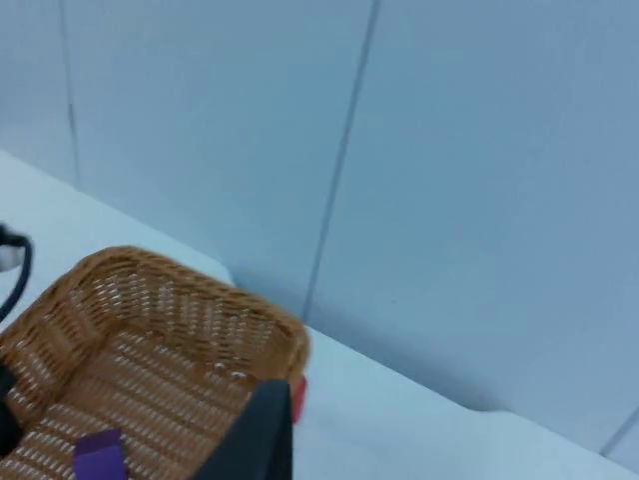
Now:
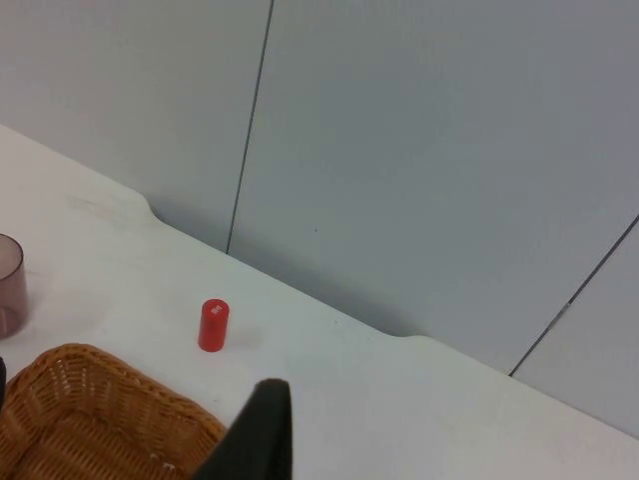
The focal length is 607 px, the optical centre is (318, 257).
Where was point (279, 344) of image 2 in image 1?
[356, 417]
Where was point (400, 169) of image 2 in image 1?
[481, 242]
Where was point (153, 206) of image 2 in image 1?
[233, 276]
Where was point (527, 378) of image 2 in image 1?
[620, 459]
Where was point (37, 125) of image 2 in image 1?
[128, 201]
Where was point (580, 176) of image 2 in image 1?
out of view
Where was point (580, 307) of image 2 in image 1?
out of view
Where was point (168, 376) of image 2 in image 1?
hidden
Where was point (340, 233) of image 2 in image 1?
[419, 304]
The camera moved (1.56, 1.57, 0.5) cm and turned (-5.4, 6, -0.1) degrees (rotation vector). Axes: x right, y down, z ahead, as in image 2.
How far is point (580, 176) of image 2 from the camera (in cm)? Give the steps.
In image 1: out of view, so can't triangulate
Depth ≈ 54.2 cm
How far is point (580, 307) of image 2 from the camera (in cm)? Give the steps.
In image 1: out of view, so can't triangulate
Depth ≈ 62.8 cm
